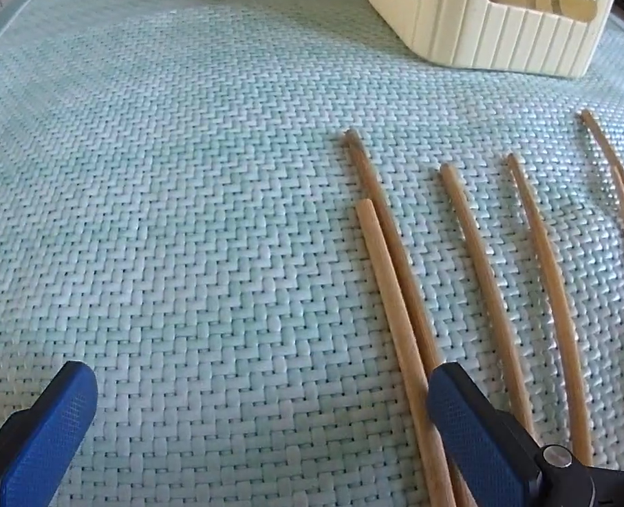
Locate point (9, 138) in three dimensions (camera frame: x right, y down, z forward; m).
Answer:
(-0.166, -0.065, 0.187)

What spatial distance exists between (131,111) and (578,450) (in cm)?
24.6

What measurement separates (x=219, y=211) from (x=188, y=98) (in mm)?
83

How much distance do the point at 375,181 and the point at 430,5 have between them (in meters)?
0.13

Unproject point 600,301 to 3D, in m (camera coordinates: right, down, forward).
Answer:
(0.119, 0.020, 0.145)

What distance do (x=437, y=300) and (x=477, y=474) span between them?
0.230 feet

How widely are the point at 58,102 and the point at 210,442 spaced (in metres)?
0.21

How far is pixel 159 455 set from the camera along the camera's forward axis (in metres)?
0.11

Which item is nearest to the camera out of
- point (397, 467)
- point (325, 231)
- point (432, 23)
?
point (397, 467)

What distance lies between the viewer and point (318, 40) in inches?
9.85

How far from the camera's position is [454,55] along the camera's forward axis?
0.23 m

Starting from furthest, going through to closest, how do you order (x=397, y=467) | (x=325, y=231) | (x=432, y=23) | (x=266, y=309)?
1. (x=432, y=23)
2. (x=325, y=231)
3. (x=266, y=309)
4. (x=397, y=467)

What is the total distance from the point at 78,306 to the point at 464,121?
200 mm

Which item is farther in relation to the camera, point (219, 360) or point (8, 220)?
point (8, 220)

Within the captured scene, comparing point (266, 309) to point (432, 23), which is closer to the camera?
point (266, 309)

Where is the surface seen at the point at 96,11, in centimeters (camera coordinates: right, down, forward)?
(-17.5, -20.6, 28.2)

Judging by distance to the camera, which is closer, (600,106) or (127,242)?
(127,242)

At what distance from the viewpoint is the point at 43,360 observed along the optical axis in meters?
0.12

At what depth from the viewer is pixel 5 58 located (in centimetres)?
24.3

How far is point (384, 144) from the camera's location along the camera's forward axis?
7.50 inches

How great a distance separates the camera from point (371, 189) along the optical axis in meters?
0.17

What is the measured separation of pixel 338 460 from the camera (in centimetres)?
11.2

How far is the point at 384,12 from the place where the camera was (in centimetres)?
26.9
